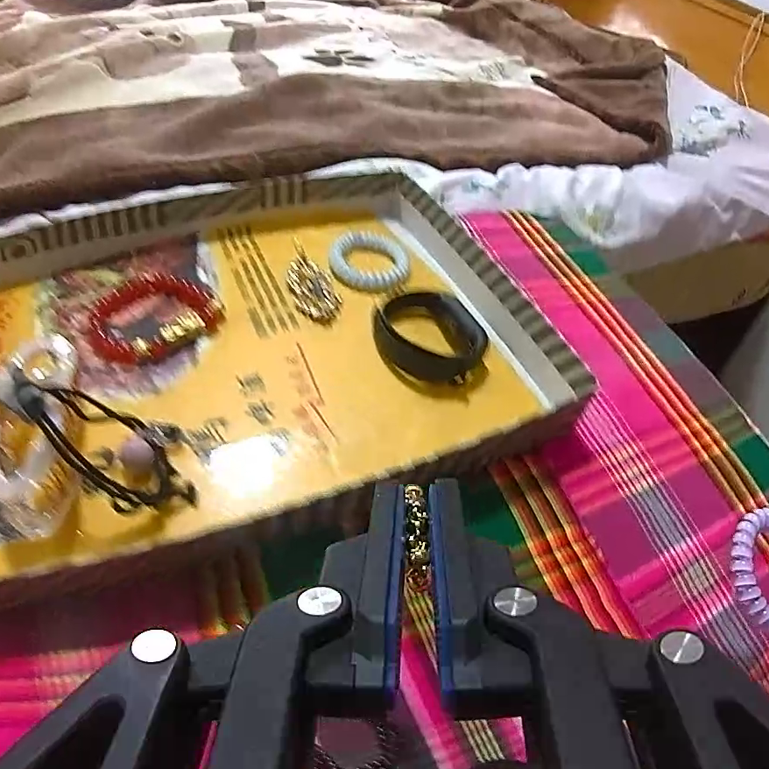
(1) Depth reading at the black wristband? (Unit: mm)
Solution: 278
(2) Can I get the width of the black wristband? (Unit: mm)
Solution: 61
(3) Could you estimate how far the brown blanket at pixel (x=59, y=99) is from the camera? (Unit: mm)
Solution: 574
